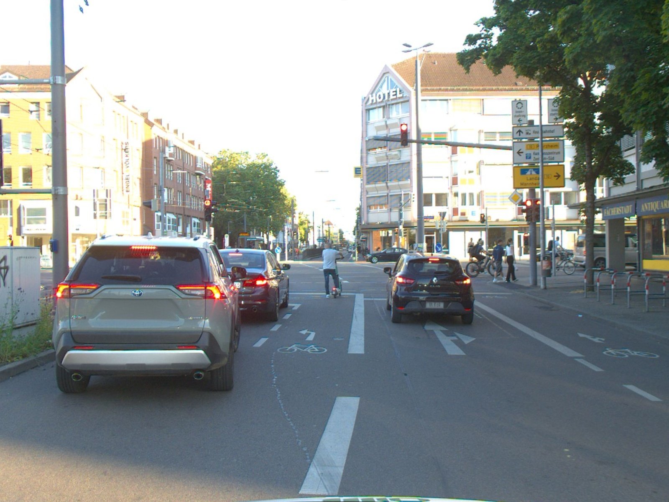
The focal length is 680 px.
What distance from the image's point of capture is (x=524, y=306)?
60.3 feet

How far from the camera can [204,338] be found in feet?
22.1

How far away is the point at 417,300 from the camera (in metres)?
13.9

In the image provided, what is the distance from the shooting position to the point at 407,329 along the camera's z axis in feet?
44.1

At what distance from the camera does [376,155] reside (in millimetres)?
71973

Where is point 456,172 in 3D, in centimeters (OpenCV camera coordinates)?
(1258, -764, 6916)

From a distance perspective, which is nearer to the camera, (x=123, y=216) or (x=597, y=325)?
(x=597, y=325)

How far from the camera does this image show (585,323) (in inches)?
570

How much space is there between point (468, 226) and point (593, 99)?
48.1 meters

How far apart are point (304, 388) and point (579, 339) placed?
644cm

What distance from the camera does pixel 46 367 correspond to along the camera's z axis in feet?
29.4

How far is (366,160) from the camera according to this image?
73392 millimetres

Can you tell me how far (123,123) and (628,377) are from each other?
75.3 metres

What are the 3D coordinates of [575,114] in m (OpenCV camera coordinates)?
(7.43, -4.00, 20.67)

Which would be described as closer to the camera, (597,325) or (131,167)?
(597,325)

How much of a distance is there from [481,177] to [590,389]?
63.8 m

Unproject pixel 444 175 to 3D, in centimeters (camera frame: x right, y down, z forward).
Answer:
(1129, -744, 6927)

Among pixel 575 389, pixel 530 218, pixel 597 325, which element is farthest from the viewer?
pixel 530 218

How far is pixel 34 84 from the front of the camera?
1161cm

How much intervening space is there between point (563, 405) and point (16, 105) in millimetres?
72460

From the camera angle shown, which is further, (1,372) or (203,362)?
(1,372)

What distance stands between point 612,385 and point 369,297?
43.6 ft

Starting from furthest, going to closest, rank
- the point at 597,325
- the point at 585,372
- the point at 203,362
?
the point at 597,325 > the point at 585,372 > the point at 203,362
